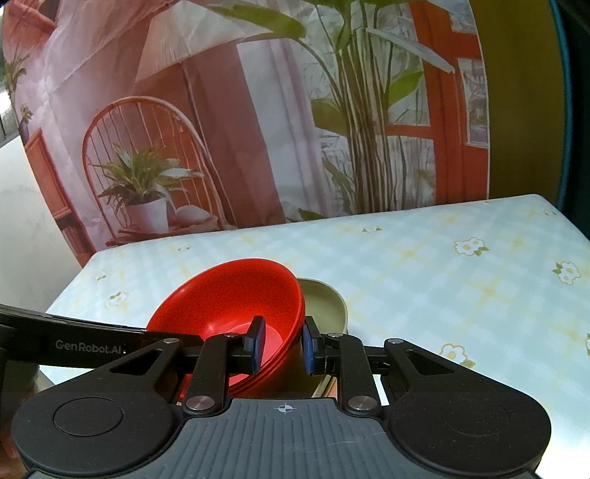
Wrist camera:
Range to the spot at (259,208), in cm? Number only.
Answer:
54.1
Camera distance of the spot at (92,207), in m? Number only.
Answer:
0.663
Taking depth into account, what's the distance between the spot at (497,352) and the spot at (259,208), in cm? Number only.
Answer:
47.0
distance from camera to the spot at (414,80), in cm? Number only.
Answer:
31.7
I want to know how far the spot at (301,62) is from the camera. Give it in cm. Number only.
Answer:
35.1
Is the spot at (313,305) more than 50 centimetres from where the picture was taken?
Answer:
No
